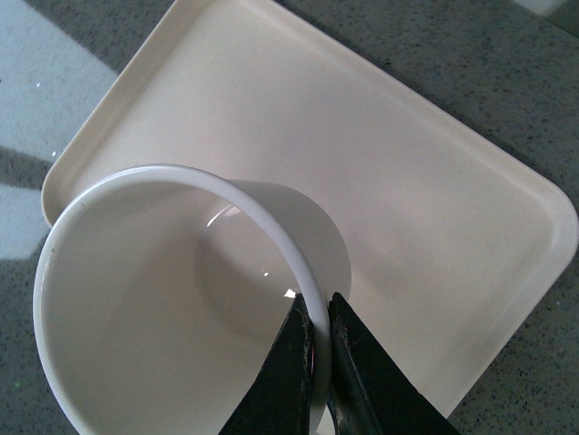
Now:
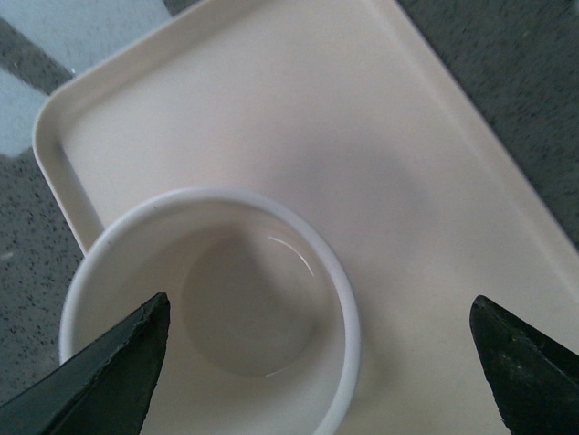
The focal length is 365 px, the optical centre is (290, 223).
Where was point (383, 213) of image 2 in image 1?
[329, 167]
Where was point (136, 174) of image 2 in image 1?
hidden
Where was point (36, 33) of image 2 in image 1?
[15, 136]
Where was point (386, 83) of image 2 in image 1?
[294, 66]
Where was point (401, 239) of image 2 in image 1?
[351, 181]
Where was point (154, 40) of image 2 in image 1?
[106, 105]
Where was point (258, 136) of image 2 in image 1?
[212, 146]
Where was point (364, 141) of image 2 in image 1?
[294, 117]
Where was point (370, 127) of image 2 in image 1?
[294, 105]
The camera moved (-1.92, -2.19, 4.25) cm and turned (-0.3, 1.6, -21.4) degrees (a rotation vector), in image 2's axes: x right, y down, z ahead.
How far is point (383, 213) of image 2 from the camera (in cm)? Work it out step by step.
Match in image 1: (329, 167)
Lens distortion: small
Corrected for the turn = (329, 167) rotated by (0.3, -1.6, 21.4) degrees = (337, 181)
Disparity in x = 337 - 383 = -46 px
Pixels from centre = 337 - 290 = 47 px
Depth = (focal length * move right - pixels from centre * move ahead) / disparity = (365 * (-1.92) - 47 * 4.25) / (-46) = (-700.8 - 199.75) / (-46) = -900.55 / (-46) = 19.6 cm
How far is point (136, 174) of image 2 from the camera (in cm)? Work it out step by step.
Match in image 1: hidden, so can't triangulate
Depth by eye: about 20.1 cm
